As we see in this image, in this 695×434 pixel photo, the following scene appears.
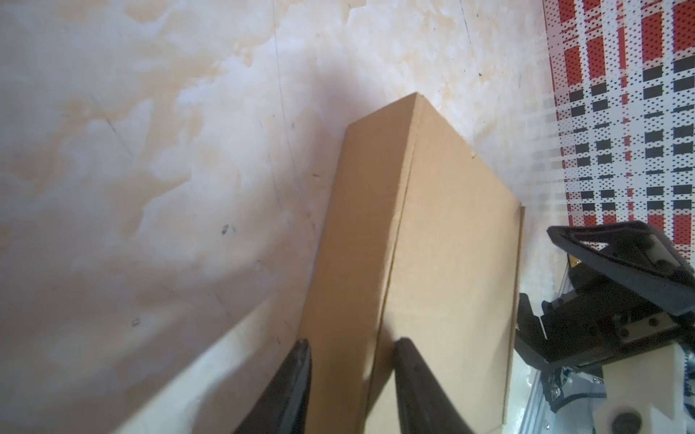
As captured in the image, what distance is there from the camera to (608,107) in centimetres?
48.9

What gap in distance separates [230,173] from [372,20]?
13.6 cm

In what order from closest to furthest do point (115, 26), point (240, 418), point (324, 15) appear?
1. point (115, 26)
2. point (240, 418)
3. point (324, 15)

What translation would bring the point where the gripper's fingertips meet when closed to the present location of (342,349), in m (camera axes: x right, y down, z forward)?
(-0.003, 0.000, 0.004)

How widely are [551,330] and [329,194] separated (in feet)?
0.81

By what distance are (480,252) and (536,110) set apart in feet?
1.27

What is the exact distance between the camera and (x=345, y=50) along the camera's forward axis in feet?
0.49

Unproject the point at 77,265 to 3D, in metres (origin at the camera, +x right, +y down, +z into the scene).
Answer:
(-0.087, 0.015, 0.077)

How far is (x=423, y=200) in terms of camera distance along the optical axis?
0.360ft

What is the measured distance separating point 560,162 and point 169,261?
0.66 metres

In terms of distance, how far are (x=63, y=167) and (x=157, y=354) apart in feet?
0.22

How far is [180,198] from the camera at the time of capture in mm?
95

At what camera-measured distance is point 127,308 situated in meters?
0.09

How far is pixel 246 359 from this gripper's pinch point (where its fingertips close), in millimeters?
50

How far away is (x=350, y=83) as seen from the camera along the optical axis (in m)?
0.15

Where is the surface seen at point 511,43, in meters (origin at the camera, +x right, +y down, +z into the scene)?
(0.216, -0.218, 0.333)

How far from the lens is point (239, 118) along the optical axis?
0.358 feet

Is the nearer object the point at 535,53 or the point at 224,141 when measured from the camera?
the point at 224,141

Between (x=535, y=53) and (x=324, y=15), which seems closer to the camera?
(x=324, y=15)

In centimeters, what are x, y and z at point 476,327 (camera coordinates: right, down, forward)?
(7.2, 6.1, 14.2)

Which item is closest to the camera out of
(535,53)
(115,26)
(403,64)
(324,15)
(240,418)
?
(115,26)

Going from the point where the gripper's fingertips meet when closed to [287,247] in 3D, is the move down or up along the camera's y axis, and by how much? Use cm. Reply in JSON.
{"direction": "up", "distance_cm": 3.5}

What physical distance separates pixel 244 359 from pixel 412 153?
113mm

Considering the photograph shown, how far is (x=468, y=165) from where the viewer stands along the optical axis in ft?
0.45

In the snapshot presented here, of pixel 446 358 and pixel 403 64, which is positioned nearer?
pixel 446 358

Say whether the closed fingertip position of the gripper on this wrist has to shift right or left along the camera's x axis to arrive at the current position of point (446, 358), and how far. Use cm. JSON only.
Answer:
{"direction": "right", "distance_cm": 4.7}

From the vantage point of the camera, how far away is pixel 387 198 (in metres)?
0.10
